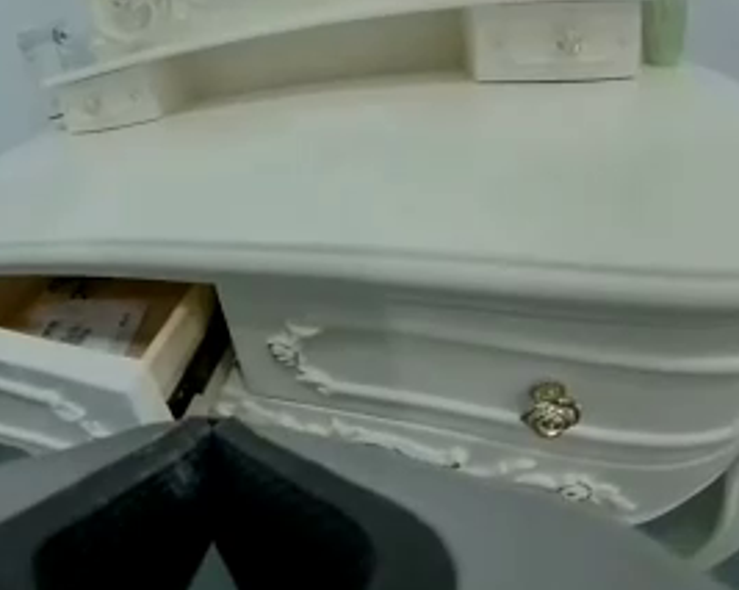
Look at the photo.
Question: farther from camera: the surface at x=441, y=167 or the surface at x=34, y=383?
Answer: The surface at x=441, y=167.

Question: Is the surface at x=574, y=206 in front of the surface at x=311, y=139, as seen from the camera? Answer yes or no.
Answer: Yes.

Question: What's the camera's distance to the surface at x=67, y=394?
Answer: 19.4 centimeters.

